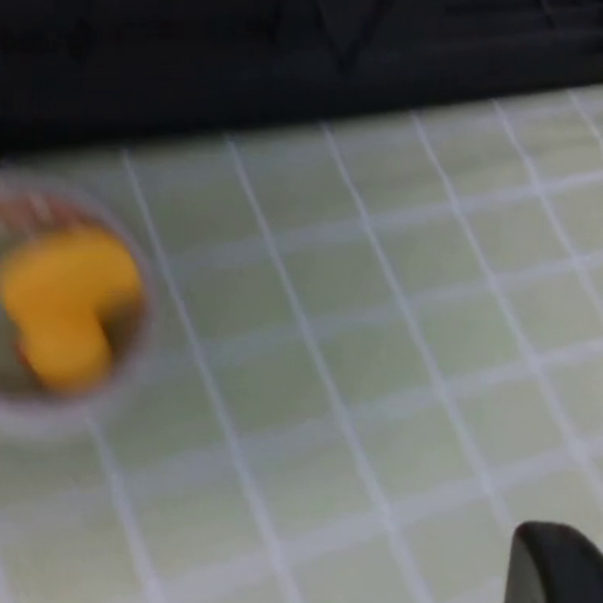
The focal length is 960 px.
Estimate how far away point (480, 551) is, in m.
0.412
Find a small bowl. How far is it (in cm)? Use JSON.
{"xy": [15, 321], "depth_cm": 36.0}
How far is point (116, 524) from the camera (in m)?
0.348
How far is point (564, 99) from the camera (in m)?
0.540
